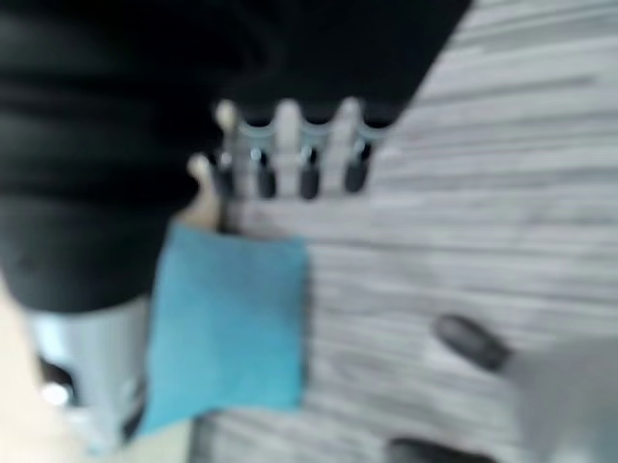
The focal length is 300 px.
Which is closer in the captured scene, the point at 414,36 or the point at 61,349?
the point at 414,36

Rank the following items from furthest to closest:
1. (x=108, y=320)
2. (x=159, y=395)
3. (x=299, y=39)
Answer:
(x=159, y=395) → (x=108, y=320) → (x=299, y=39)

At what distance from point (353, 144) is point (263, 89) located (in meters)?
0.062

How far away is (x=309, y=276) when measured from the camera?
704 mm

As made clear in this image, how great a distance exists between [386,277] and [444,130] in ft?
0.996

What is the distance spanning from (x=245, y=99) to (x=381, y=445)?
0.701 metres

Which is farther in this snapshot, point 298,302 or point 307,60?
point 298,302

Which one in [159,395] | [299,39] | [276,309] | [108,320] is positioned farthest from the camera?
[276,309]

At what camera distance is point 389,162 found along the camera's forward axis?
637 millimetres

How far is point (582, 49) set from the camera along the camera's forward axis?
488mm

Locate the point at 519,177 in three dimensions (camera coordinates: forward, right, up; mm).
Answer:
(523, 386, 117)

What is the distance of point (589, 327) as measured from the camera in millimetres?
461

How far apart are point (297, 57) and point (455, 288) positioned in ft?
1.915

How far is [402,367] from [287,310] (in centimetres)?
25.5

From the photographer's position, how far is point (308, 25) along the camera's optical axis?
66mm

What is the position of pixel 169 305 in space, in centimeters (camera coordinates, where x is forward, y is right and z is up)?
(51.4, -21.0, -10.0)

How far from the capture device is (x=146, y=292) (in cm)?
15.7

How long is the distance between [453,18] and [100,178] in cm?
8.7

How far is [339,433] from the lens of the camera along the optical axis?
653 mm

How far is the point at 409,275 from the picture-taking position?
0.600 m

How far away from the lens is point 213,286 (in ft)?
1.853

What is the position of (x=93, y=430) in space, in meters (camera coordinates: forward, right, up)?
(0.210, -0.139, -0.128)

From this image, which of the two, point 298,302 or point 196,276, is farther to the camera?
point 298,302
